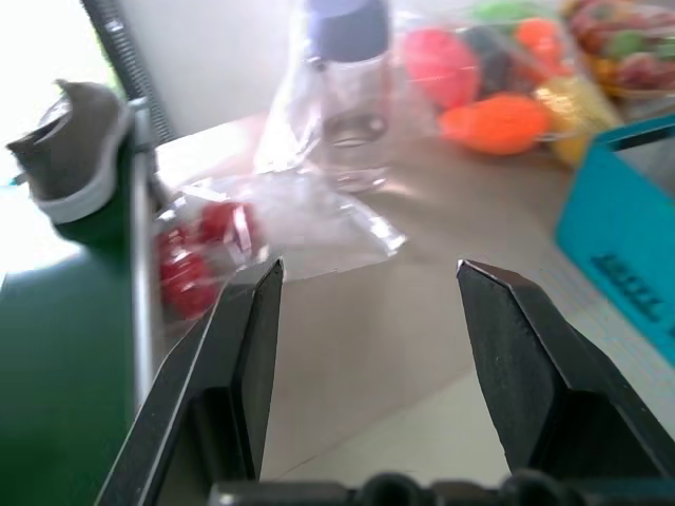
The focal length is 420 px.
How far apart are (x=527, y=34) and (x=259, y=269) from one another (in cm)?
36.2

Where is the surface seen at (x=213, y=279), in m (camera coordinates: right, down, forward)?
(-0.088, 0.018, 0.298)

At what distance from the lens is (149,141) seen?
35.7 cm

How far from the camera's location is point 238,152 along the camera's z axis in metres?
0.431

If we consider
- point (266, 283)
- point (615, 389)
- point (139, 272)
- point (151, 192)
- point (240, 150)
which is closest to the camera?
point (615, 389)

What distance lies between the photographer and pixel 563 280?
0.912ft

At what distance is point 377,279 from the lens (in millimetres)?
299

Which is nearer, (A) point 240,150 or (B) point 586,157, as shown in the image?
(B) point 586,157

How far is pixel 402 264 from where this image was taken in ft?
1.003

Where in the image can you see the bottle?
[353, 95]

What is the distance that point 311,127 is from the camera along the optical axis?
0.362 m

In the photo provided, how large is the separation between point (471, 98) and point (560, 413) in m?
0.337

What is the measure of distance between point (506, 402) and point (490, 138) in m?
0.312

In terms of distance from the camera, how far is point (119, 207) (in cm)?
28.9

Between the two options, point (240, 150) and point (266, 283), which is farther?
point (240, 150)

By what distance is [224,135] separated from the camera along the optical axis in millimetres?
461

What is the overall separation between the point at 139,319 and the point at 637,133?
30.9 cm

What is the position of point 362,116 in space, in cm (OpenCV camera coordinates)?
(2.1, -11.2, 33.5)
